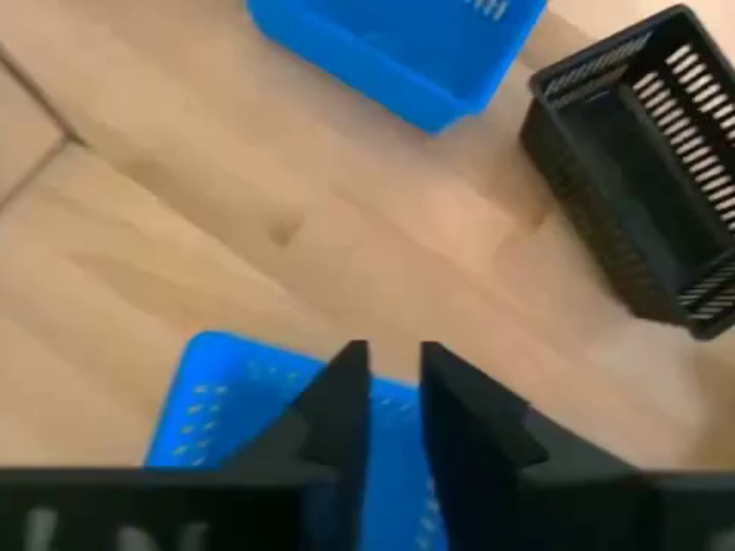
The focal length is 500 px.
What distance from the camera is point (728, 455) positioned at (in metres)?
0.290

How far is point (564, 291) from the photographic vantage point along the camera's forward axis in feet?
0.954

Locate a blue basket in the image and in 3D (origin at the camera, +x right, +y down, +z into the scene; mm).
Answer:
(245,406), at (-39, 42, 158)

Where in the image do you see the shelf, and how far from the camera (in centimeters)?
(92,306), 20.3 centimeters

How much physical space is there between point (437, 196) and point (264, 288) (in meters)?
0.119

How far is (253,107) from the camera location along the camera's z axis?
0.277 m

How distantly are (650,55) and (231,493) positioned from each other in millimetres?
345

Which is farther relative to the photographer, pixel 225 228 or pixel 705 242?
pixel 705 242

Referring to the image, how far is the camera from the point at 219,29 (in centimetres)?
28.3

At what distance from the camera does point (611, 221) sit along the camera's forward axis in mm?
259

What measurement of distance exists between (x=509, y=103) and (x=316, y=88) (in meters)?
0.119

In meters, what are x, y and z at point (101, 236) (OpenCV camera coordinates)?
(-0.114, -0.017, 0.208)

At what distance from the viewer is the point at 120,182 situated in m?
0.214

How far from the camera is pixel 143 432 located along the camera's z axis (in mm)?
202

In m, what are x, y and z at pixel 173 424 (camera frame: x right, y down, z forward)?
(-0.059, 0.045, 0.147)

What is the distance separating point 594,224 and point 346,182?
139 millimetres

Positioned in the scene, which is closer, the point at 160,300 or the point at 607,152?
the point at 160,300

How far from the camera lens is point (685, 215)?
313 mm
